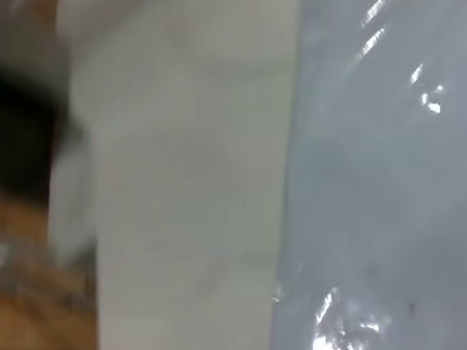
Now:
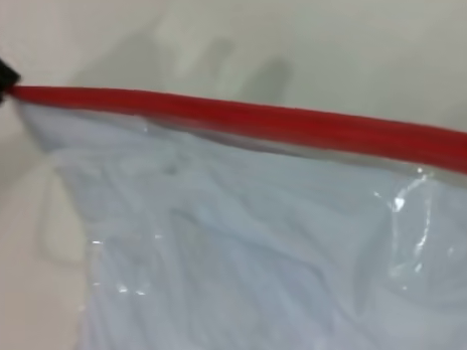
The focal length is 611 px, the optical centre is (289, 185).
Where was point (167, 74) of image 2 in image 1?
out of view
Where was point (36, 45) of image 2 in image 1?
out of view
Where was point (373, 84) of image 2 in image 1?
out of view
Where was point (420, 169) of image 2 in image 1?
out of view
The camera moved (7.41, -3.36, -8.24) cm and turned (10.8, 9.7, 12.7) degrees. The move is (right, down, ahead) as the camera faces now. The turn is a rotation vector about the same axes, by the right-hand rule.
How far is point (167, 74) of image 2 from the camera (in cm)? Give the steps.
In image 1: out of view, so can't triangulate
Estimated depth ~ 42.6 cm
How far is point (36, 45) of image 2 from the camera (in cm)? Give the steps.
In image 1: out of view, so can't triangulate
Estimated depth ~ 55.0 cm
